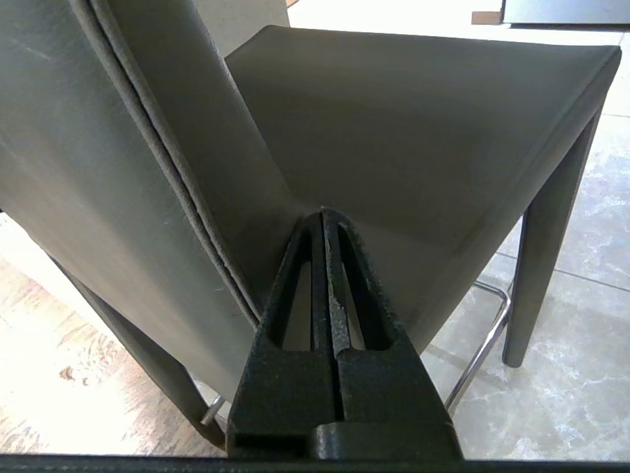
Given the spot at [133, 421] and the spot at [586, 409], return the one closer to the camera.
The nearer one is the spot at [586, 409].

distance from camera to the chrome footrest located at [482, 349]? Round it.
Maybe 77 cm.

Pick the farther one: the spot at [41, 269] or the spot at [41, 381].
The spot at [41, 269].

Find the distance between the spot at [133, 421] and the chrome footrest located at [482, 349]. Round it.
Roughly 66 cm in a straight line.

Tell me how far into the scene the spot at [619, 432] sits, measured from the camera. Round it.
The depth is 64 cm.

